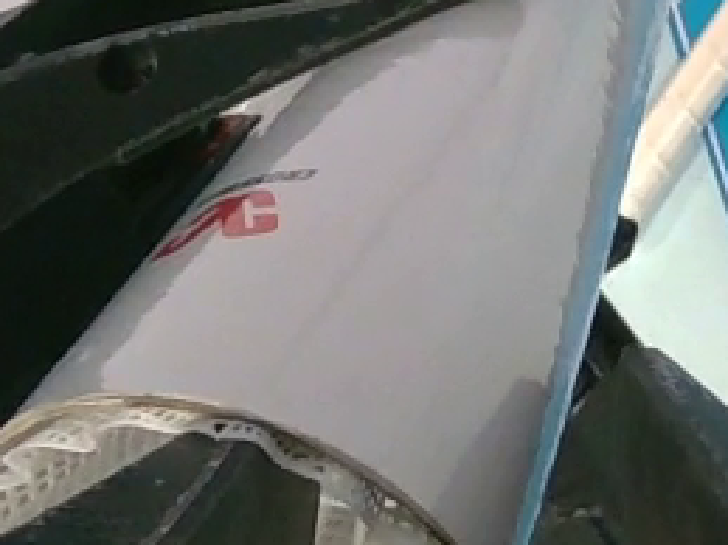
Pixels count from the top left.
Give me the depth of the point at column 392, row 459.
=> Approx. 12.0 centimetres
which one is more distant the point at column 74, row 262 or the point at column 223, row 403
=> The point at column 74, row 262
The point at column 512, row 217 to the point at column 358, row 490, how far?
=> Approx. 5.0 centimetres
